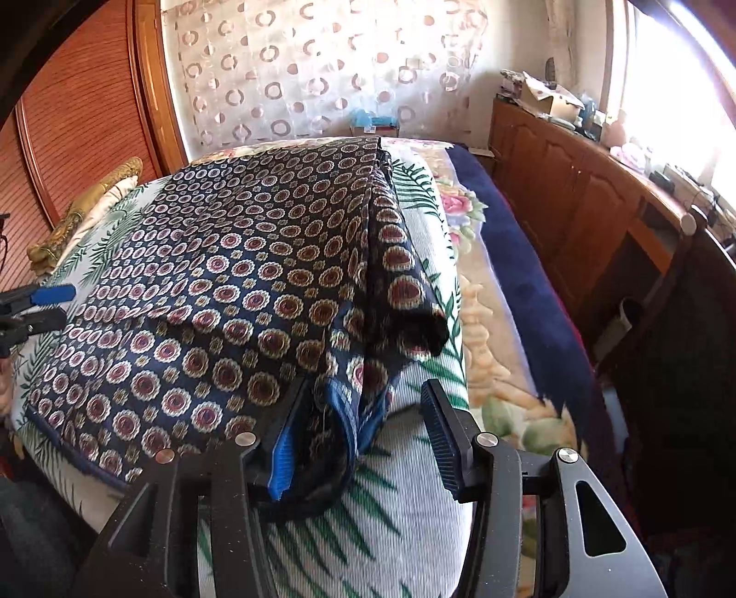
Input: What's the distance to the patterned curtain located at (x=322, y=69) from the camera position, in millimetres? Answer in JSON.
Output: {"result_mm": 1413}
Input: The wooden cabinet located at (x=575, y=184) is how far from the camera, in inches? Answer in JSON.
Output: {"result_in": 40.4}
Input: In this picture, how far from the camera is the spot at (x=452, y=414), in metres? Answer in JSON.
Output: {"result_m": 0.088}
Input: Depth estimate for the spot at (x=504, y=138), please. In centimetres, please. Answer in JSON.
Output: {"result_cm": 158.2}
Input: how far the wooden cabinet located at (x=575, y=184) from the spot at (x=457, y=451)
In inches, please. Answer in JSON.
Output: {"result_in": 59.3}
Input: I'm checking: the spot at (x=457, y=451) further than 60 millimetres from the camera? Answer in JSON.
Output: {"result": true}
